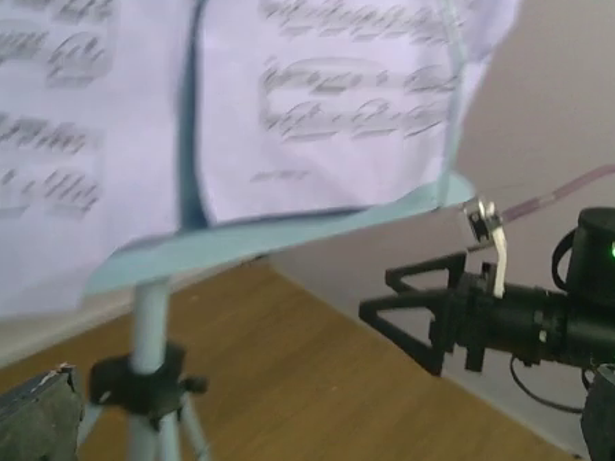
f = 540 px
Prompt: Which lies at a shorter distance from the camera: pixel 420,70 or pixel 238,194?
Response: The closer one is pixel 238,194.

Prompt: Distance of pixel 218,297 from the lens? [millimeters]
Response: Somewhere near 910 mm.

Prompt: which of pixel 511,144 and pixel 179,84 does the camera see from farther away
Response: Pixel 511,144 lies farther out.

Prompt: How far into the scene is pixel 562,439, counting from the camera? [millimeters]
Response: Around 771 mm.

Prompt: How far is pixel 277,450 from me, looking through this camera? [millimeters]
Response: I'd say 667 mm.

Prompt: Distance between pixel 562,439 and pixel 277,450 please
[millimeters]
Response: ~417 mm

